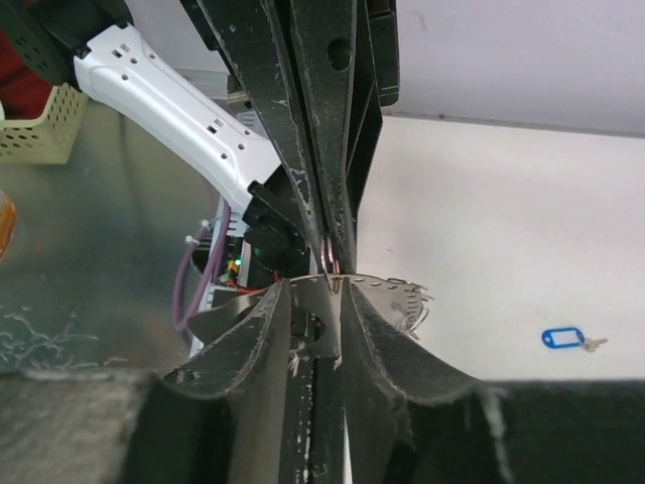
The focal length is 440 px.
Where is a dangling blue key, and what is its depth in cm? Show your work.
Pixel: (559, 338)
Endpoints: (542, 340), (583, 336)
Span in the image = sqrt((583 - 542)^2 + (340 - 336)^2) = 41 px
Real span ≈ 4.9 cm
Depth = focal length * real span / span in the image = 440 * 4.9 / 41 = 52.6 cm
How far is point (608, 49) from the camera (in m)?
0.602
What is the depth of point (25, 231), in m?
0.510
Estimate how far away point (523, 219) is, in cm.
57.1
